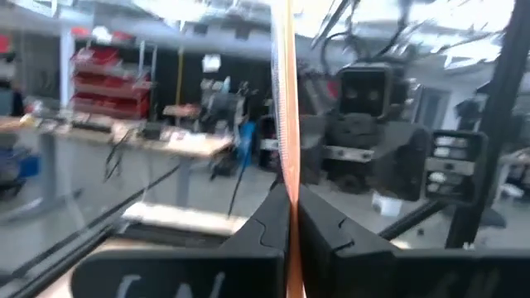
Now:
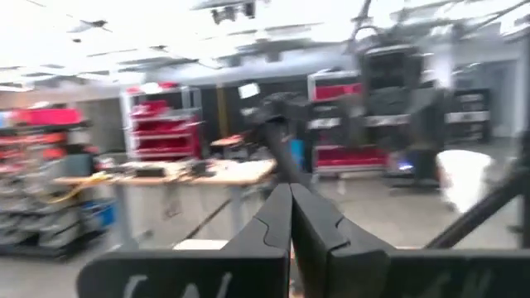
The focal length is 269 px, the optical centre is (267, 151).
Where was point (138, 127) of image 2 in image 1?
[79, 75]
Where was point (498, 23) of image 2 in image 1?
[445, 56]
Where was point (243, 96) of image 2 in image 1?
[205, 69]
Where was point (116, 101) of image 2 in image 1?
[55, 40]
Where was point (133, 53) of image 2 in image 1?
out of view
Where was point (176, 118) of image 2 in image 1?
[127, 74]
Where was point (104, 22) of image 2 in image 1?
out of view
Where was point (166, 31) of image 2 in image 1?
out of view
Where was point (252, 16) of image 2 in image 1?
out of view
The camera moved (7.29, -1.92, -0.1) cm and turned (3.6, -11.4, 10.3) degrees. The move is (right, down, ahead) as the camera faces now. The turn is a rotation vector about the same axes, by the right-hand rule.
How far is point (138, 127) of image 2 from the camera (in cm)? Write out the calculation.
Same point in image 1: (79, 75)
Lens distortion: small
Without the rotation = (79, 75) rotated by (-3.6, 11.4, -10.3) degrees = (144, 126)
Shift in x = 144 - 138 = 6 px, too small to triangulate
Depth ≈ 452.2 cm
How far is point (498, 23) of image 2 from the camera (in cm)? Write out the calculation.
Same point in image 1: (445, 56)
Lens distortion: small
Without the rotation = (445, 56) rotated by (-3.6, 11.4, -10.3) degrees = (505, 21)
Shift in x = 505 - 498 = 7 px, too small to triangulate
Depth ≈ 391.8 cm
